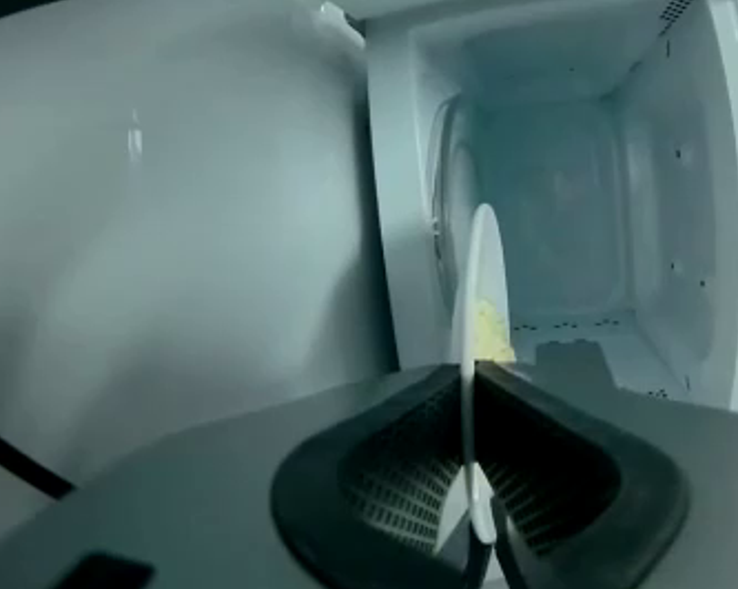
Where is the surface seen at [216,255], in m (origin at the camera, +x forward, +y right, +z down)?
(0.123, -0.056, -0.012)

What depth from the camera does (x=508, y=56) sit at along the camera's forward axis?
7.79 inches

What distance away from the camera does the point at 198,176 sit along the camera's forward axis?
0.11 metres

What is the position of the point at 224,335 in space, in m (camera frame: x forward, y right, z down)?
(0.128, -0.053, 0.016)

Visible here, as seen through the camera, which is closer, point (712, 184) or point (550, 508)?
point (550, 508)

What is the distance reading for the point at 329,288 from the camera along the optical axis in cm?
18.4

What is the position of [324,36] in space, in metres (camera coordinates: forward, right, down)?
(0.159, -0.033, -0.143)

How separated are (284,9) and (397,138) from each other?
91 millimetres

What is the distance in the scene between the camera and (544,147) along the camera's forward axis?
33.3 cm

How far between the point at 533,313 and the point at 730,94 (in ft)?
1.14

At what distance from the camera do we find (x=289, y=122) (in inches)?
5.85

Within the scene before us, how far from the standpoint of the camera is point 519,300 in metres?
0.41

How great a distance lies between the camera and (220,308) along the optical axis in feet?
0.41

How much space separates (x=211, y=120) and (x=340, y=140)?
87mm

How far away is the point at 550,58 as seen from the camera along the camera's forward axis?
0.646ft

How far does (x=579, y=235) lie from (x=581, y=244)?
0.01m

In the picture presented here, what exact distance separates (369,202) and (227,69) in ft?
0.40

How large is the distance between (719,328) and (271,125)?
0.27m

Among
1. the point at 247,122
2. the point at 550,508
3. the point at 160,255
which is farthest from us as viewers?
the point at 247,122

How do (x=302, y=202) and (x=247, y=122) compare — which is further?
(x=302, y=202)

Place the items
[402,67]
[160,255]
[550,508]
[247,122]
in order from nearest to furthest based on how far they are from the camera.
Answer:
1. [550,508]
2. [160,255]
3. [247,122]
4. [402,67]

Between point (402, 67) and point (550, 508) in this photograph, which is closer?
point (550, 508)

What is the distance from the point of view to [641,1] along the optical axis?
0.297ft
